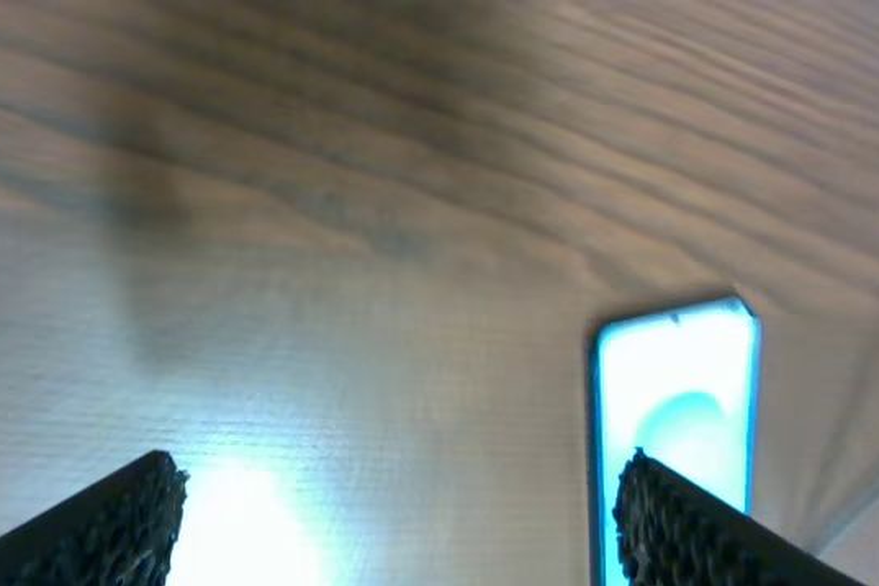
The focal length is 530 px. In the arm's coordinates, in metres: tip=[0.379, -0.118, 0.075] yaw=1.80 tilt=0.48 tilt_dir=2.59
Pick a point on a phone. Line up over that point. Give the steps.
Phone: at (671, 367)
Where the gripper would land: (319, 375)
Gap right in the picture ~ 0.131 m
Gap up in the picture ~ -0.006 m
Picture right, in the arm's axes = (cos(yaw), sin(yaw)) = (cos(1.80), sin(1.80)) = (-0.227, 0.974)
Picture up, in the arm's axes = (-sin(yaw), cos(yaw)) = (-0.974, -0.227)
Move = gap right * picture right + gap up * picture up = 0.131 * (-0.227, 0.974) + (-0.006) * (-0.974, -0.227) = (-0.024, 0.129) m
Target = tip + move = (0.379, -0.118) + (-0.024, 0.129) = (0.355, 0.011) m
Distance to move = sqrt((-0.024)**2 + 0.129**2) = 0.131 m
Lined up already (within 0.02 m)? 0.131 >= 0.02, so no
